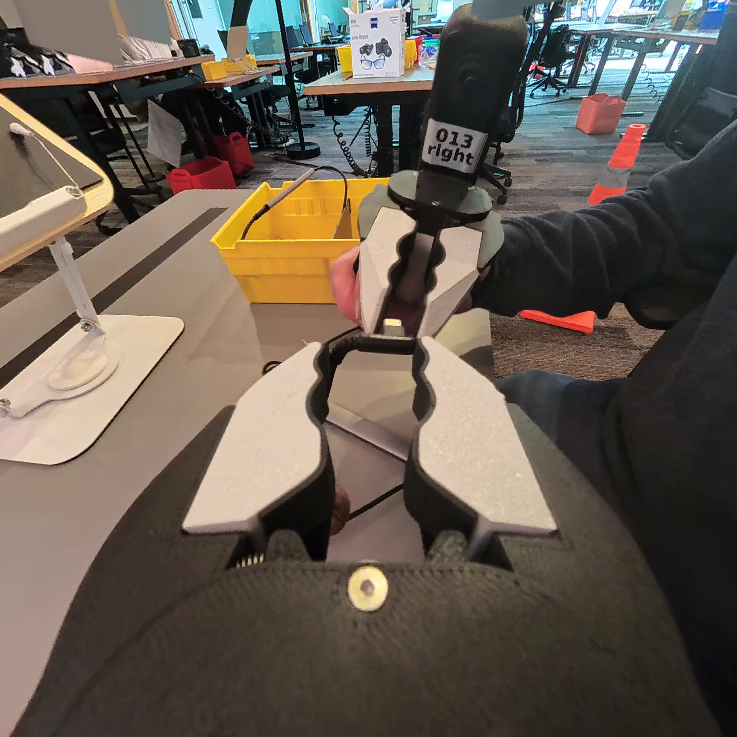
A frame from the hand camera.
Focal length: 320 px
(1) How far back from the lens is point (527, 338)? Roughly is fine.
Solution: 139 cm from the camera.
(2) Point (417, 44) and point (531, 440): which one is nearer to the camera?
Solution: That would be point (531, 440).
(3) Camera distance of point (695, 39)? Roughly is fine.
Solution: 233 cm or so.
(4) At what distance from the camera does point (77, 489) appear? Roughly is fine.
Solution: Its depth is about 29 cm.
(5) Which one is closer up, point (70, 565) or point (608, 335)?
Solution: Pretty sure it's point (70, 565).
(6) Measure point (531, 440) to point (608, 335), straight line. Roughly is fine.
Solution: ~164 cm
